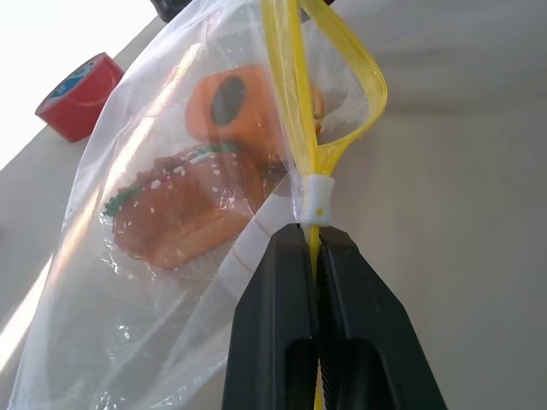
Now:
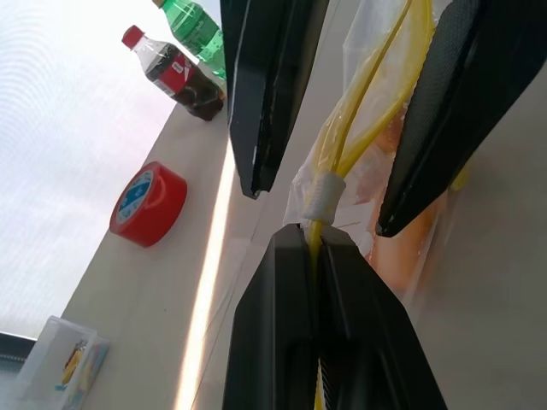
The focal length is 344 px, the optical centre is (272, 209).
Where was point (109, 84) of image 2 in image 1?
out of view
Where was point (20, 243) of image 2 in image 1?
out of view
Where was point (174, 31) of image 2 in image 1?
out of view
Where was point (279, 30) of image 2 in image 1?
moved
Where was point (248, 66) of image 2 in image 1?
moved
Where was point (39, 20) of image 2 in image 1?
out of view
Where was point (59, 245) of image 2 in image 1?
out of view
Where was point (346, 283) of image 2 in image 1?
on the gripper
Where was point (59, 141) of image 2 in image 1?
[13, 22]
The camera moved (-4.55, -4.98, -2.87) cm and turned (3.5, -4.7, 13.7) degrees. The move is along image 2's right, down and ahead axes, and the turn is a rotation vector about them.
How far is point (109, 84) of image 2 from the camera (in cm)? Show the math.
Same point in image 1: out of view, so can't triangulate
Depth ~ 80.2 cm
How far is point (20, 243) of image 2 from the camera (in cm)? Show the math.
Same point in image 1: out of view, so can't triangulate
Depth ~ 72.0 cm
